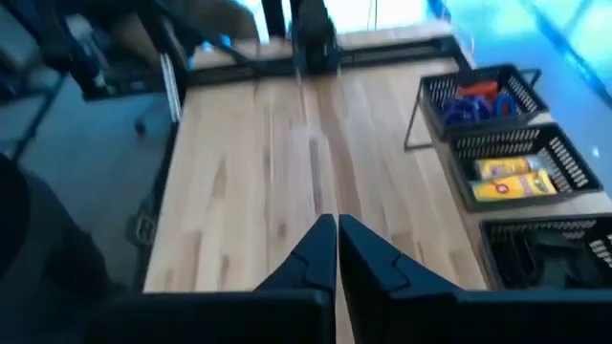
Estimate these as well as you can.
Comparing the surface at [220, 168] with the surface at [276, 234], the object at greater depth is the surface at [220, 168].
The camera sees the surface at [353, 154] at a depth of 66.6 cm.
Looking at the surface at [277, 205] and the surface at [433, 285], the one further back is the surface at [277, 205].
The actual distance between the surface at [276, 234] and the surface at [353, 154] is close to 23.5 cm.
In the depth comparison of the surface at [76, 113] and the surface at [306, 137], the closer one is the surface at [306, 137].
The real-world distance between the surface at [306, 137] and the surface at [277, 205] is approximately 18.1 cm.
